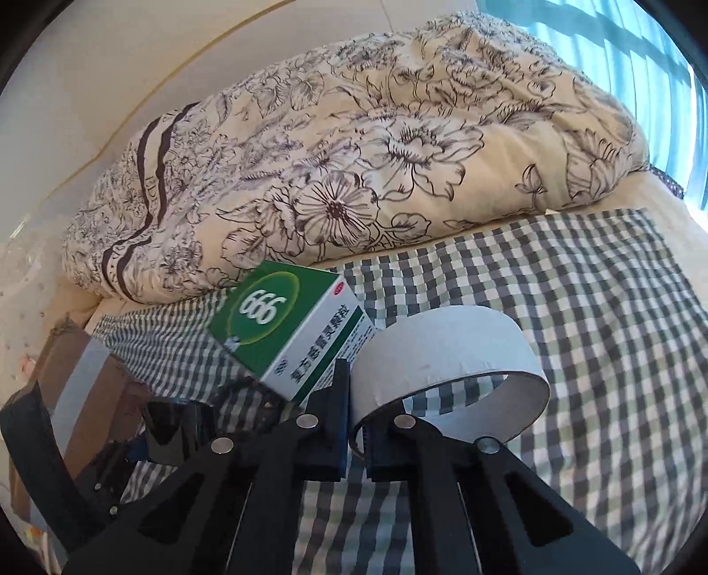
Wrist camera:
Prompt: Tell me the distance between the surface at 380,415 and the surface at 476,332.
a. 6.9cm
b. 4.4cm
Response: b

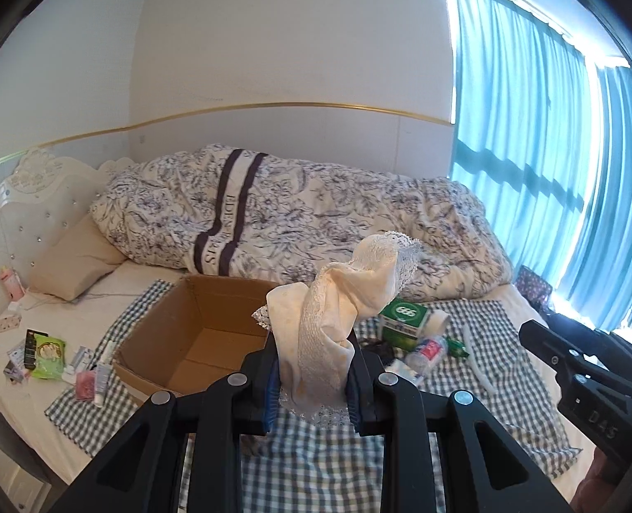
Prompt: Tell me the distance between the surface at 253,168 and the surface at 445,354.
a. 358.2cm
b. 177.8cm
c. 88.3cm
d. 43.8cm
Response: c

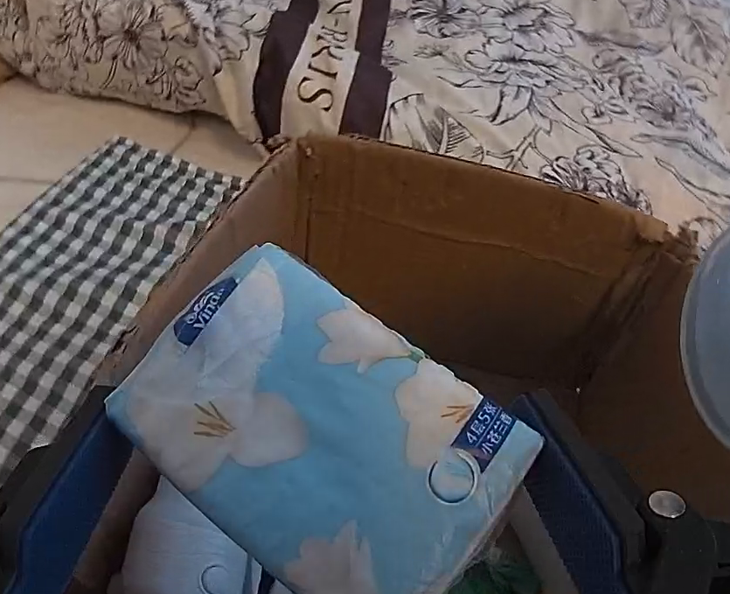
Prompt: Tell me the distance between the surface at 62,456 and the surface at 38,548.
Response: 2.0cm

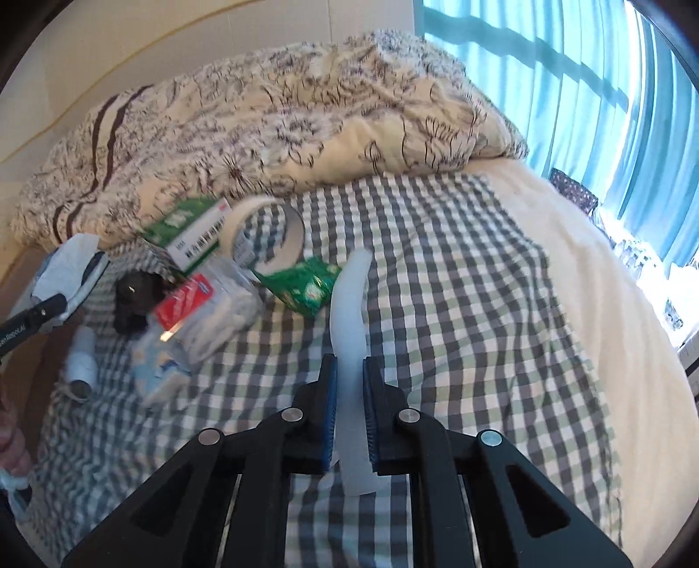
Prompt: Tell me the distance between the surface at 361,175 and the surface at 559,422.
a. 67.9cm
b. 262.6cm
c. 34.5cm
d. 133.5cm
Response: c

